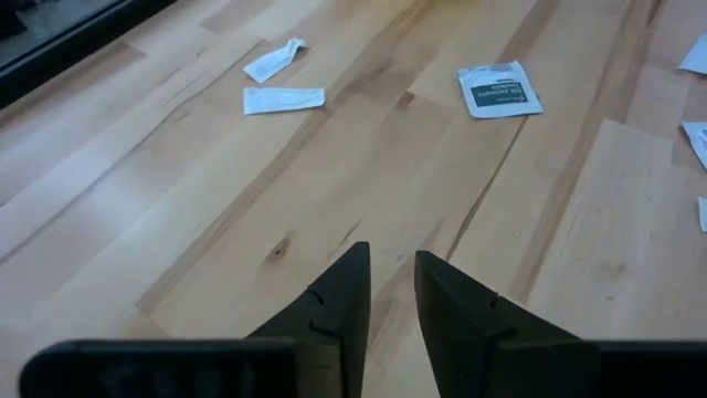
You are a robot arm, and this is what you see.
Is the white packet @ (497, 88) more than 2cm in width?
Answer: Yes
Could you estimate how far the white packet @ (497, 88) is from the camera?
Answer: 26.2cm
